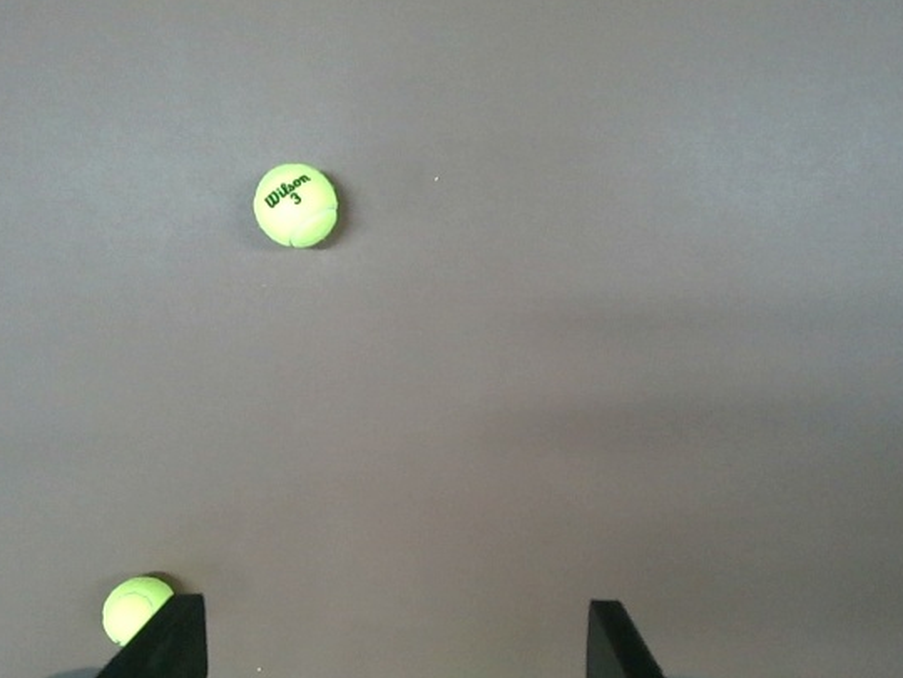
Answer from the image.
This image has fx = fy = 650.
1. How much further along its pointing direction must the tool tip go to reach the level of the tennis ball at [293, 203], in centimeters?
approx. 37.3 cm
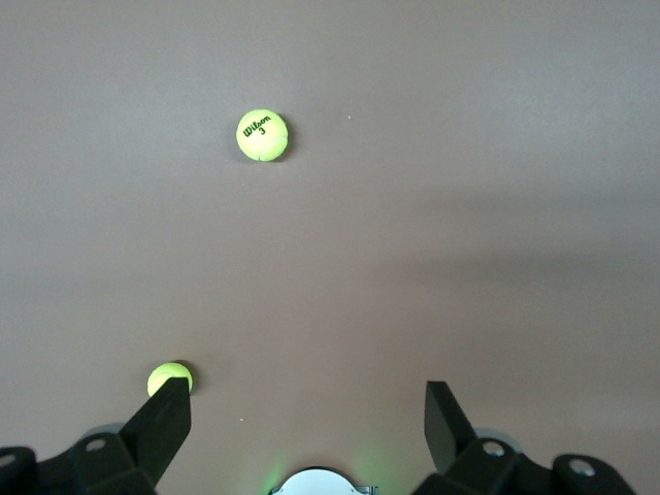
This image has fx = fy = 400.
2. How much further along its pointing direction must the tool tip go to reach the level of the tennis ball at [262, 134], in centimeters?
approx. 37.2 cm
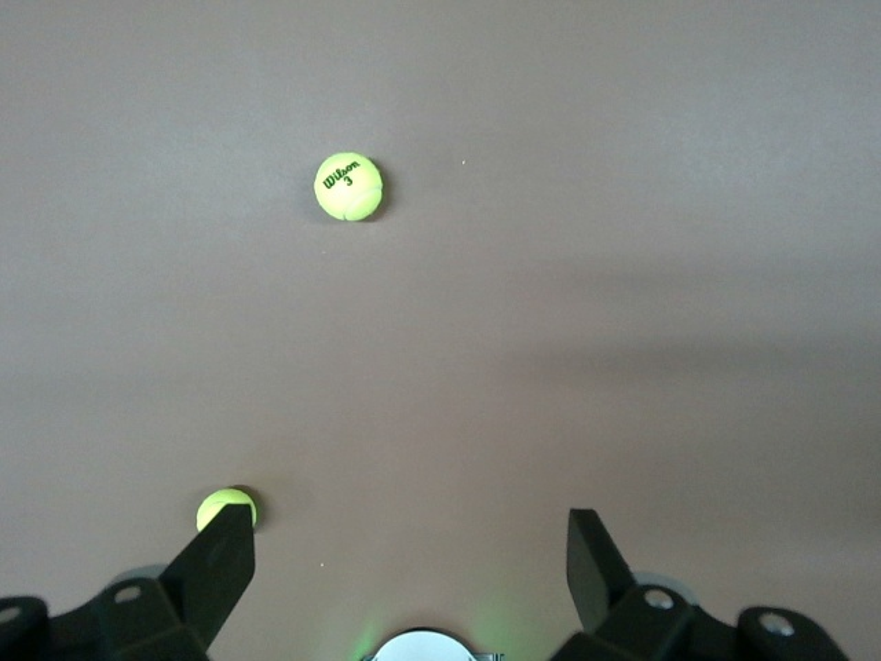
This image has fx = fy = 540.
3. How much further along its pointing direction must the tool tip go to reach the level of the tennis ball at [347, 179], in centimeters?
approx. 37.7 cm
